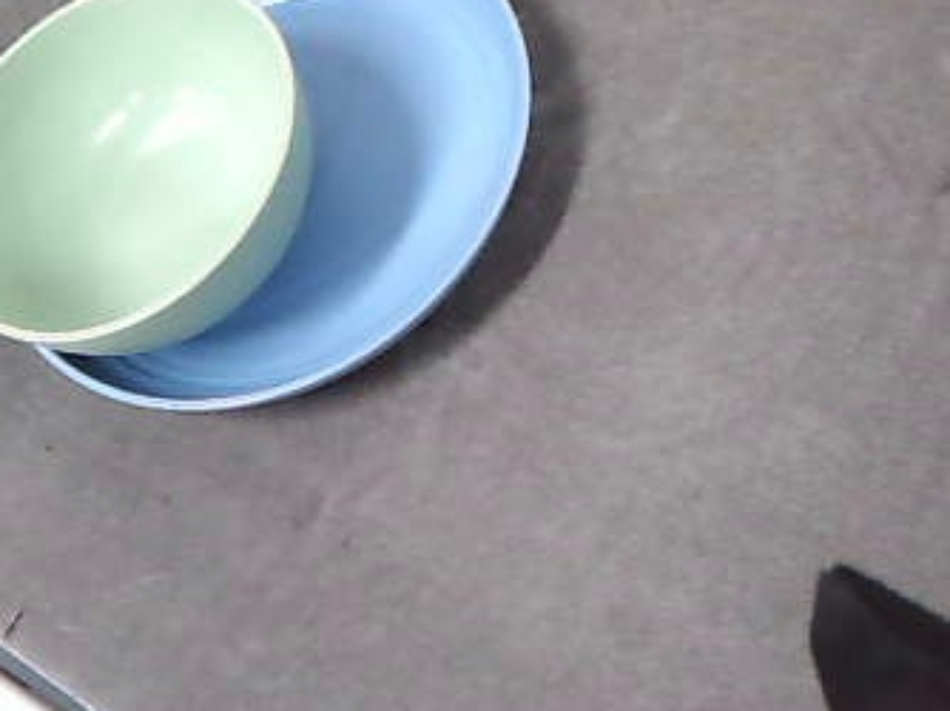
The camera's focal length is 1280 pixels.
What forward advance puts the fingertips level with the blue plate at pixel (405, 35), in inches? Something like 14.0 in.
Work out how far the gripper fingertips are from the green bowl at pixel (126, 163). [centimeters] Roughly 37.1 cm.
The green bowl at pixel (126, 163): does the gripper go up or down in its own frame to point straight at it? The gripper should go down.
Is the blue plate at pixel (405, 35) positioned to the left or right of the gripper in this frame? Right for the blue plate at pixel (405, 35).
